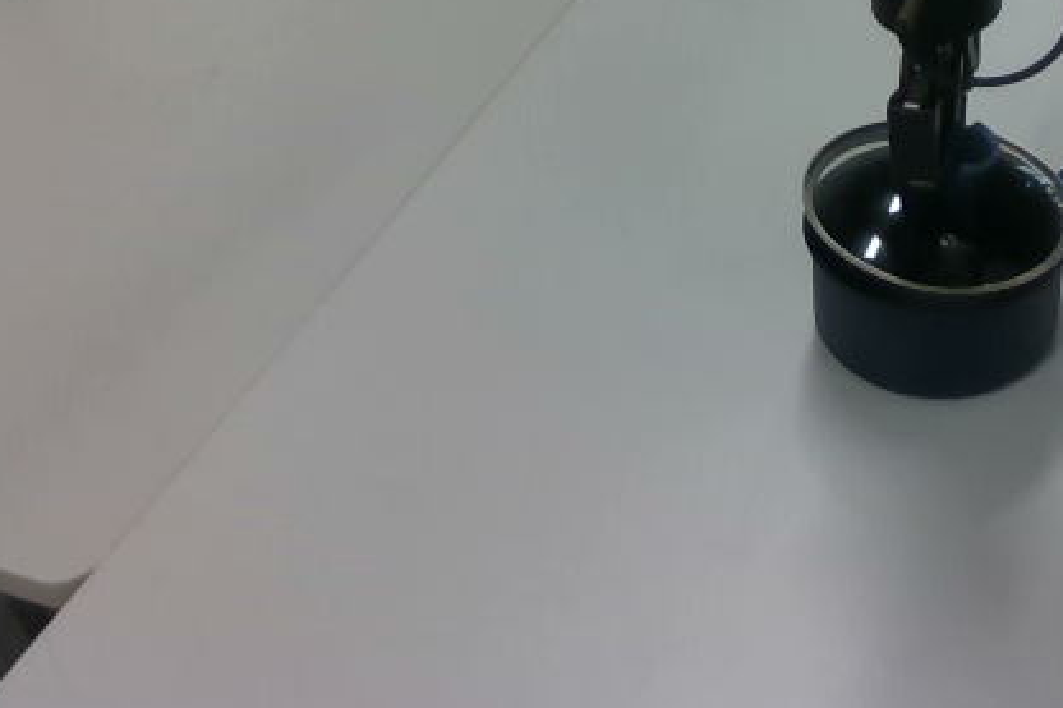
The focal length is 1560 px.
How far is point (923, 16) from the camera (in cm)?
84.5
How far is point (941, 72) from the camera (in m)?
0.866
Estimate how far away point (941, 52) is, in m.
0.865
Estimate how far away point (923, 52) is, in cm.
85.9
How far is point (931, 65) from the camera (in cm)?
86.3
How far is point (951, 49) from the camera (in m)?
0.885
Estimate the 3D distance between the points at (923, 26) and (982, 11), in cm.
3.3
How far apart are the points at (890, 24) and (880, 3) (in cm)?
1.3
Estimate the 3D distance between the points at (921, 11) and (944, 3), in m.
0.013
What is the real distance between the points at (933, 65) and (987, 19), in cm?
3.8
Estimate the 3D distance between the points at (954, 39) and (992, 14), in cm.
2.7
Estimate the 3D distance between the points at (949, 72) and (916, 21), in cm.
5.0
